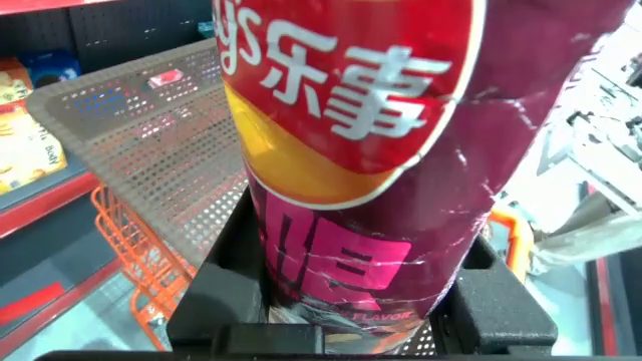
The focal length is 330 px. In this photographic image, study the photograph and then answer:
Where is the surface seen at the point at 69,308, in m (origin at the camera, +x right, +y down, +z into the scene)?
(-0.669, 0.357, 0.891)

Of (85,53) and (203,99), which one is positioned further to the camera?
(85,53)

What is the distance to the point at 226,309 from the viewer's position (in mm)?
75

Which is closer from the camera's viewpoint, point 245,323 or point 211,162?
point 245,323

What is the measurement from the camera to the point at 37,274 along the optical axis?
86.5cm

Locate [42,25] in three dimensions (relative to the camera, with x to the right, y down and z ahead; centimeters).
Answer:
(-51.9, -28.5, 62.9)

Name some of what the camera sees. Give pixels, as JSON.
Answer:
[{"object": "purple chip can", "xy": [350, 150]}]

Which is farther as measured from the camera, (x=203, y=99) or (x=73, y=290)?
(x=73, y=290)

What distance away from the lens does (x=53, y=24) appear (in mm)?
646

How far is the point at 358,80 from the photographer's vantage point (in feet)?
0.146

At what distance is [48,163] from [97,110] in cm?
29.3

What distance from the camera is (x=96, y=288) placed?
3.108 feet

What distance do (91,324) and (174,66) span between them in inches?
32.23

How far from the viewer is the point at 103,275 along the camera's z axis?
93.7cm

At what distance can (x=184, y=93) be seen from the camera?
549 mm

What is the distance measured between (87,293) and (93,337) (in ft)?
0.403

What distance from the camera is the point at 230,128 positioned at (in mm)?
571

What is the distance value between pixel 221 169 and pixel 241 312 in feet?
1.516
